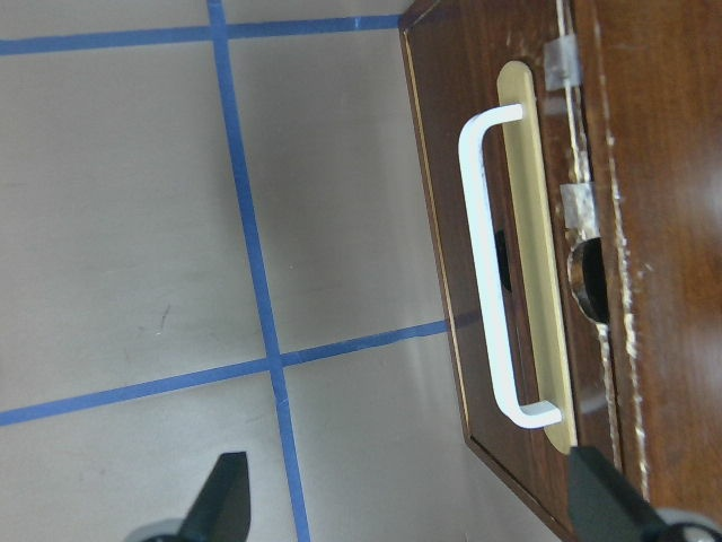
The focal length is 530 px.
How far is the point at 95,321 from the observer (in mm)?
381

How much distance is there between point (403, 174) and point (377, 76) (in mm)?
77

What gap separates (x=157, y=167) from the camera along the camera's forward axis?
14.80 inches

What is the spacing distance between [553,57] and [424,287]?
0.24 m

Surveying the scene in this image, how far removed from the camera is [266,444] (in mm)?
424

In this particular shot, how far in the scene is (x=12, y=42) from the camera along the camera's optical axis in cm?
34.2

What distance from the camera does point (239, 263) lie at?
400 millimetres

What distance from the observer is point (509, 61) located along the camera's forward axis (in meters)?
0.27

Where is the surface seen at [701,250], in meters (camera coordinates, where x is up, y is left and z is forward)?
(0.009, -0.145, 0.230)

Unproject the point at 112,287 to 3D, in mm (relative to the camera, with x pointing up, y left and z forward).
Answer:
(-12, 186, 381)

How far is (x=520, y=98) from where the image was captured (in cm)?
25.9

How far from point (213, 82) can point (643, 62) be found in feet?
0.92

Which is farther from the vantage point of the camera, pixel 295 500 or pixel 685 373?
pixel 295 500

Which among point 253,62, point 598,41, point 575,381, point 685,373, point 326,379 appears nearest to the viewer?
point 598,41

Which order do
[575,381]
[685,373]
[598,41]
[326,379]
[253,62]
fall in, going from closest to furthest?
[598,41] < [685,373] < [575,381] < [253,62] < [326,379]

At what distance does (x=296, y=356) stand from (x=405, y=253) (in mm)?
121

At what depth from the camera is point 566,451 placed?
282 mm

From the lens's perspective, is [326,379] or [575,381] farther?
[326,379]

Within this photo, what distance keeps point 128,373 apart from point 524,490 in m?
0.30

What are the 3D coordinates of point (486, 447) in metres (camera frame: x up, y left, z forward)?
(-0.142, -0.093, 0.423)

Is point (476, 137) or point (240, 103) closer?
point (476, 137)

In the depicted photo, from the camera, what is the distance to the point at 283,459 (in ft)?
1.41

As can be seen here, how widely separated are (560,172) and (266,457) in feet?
1.04
